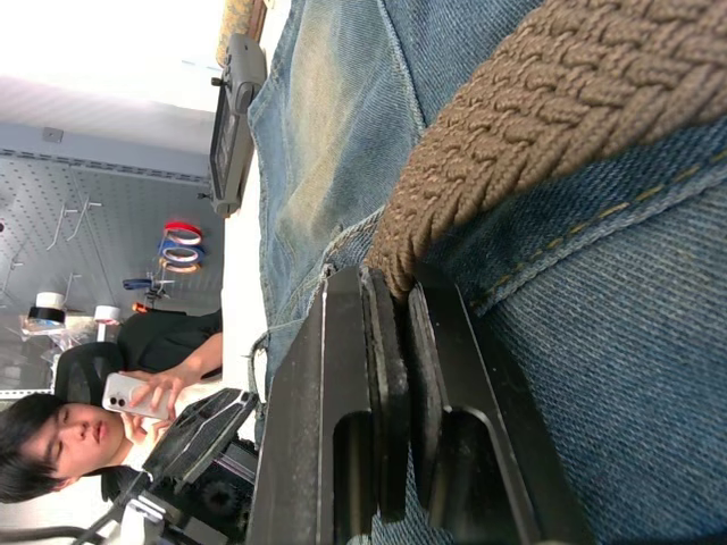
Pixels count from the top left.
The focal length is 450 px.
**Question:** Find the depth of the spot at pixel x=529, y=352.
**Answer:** 0.084m

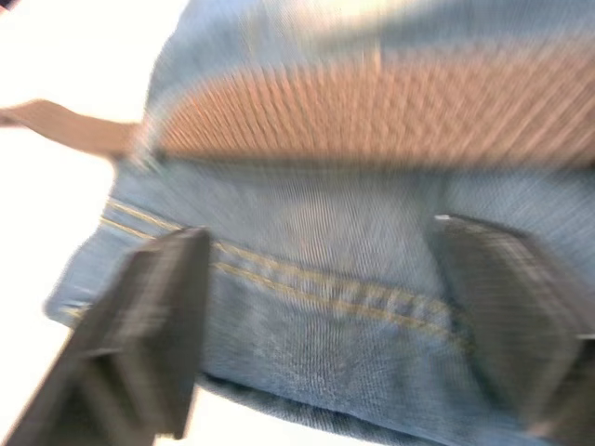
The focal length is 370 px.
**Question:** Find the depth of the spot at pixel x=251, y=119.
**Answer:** 0.139m

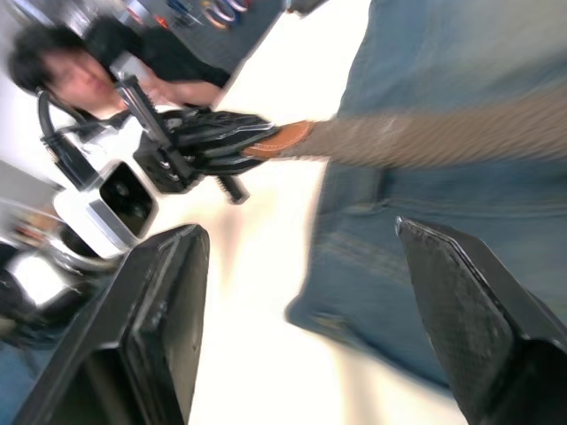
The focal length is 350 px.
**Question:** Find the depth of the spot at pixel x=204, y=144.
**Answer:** 0.225m

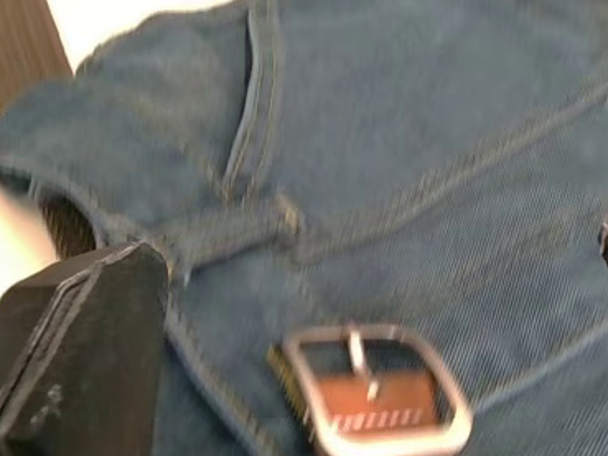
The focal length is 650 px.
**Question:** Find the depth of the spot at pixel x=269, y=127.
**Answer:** 0.239m

